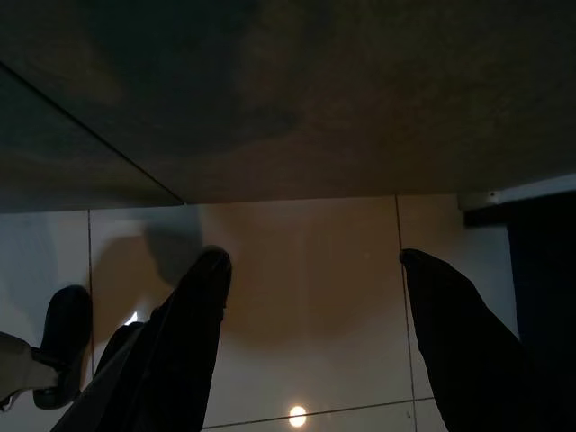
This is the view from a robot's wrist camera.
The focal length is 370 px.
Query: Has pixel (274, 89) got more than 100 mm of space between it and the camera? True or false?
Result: True.
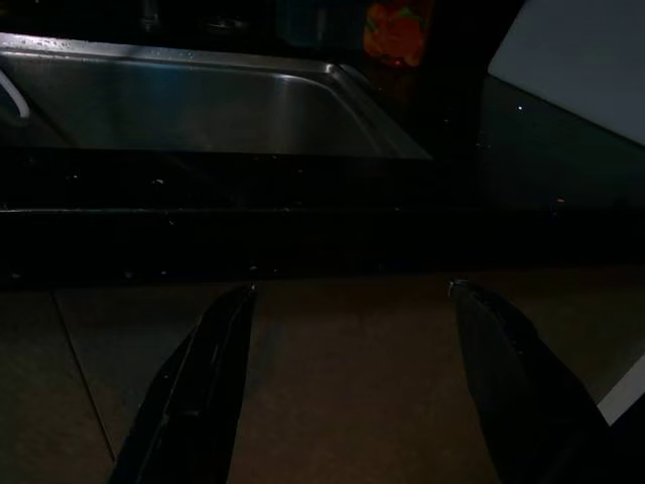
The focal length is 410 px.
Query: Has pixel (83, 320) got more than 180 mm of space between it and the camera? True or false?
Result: True.
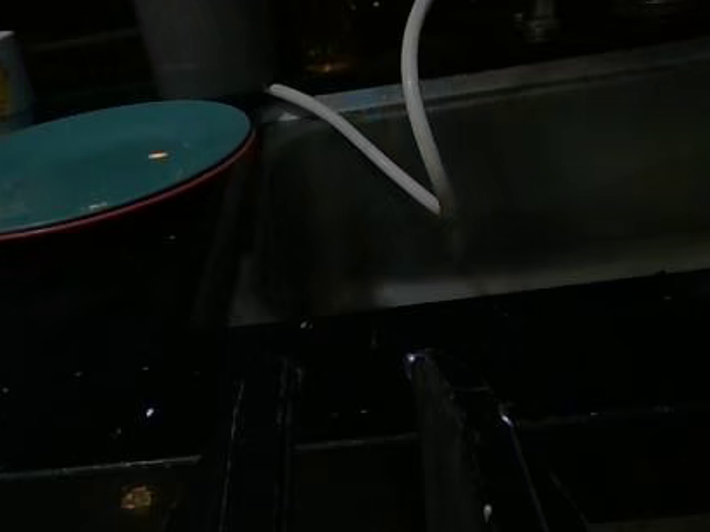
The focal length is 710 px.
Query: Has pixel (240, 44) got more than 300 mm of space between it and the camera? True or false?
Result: True.
